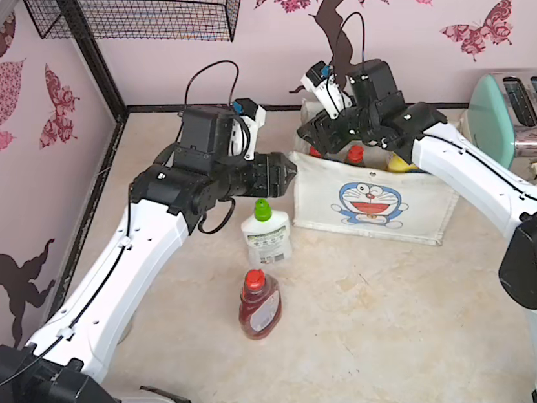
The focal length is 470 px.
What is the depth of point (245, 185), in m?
0.676
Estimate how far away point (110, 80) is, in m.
1.177
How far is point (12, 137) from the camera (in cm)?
85.5
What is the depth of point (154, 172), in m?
0.551
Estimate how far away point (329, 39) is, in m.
1.143
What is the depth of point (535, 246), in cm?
51.6
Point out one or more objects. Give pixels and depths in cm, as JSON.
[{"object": "dark red soap bottle", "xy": [260, 305], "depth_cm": 77.4}]
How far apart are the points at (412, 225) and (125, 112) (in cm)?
80.8
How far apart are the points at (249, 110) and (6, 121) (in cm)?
47.2
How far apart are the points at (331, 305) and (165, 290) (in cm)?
33.1
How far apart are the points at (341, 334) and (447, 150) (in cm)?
43.9
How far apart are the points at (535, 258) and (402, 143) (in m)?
0.227
